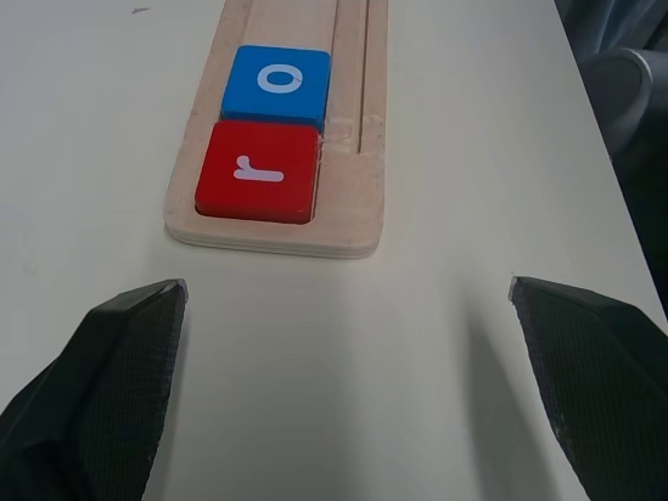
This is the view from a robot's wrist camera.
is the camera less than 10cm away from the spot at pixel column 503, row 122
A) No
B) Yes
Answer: A
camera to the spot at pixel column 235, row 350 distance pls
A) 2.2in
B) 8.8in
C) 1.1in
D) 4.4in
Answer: D
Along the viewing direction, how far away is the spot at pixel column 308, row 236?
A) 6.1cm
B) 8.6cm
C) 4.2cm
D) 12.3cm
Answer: D
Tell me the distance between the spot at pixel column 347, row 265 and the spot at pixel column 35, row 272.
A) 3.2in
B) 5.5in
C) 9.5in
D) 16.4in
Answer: A
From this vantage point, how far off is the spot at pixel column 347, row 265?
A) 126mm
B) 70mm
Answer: A
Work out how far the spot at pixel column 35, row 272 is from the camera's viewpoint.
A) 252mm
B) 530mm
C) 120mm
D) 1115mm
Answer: C
